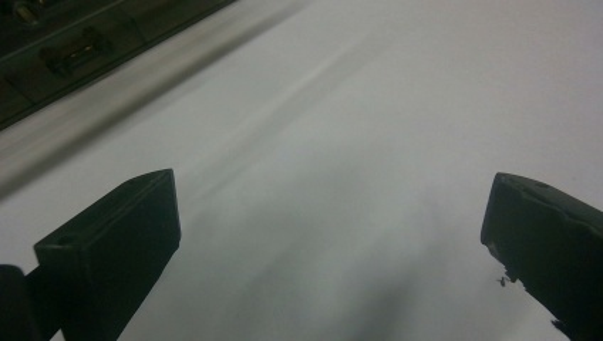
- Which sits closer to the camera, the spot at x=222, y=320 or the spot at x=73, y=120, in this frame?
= spot at x=222, y=320
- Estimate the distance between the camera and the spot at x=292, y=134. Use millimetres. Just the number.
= 163
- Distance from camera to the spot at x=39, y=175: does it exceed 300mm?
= No.
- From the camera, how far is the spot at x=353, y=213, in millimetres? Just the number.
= 139
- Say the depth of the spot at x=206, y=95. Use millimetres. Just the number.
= 179
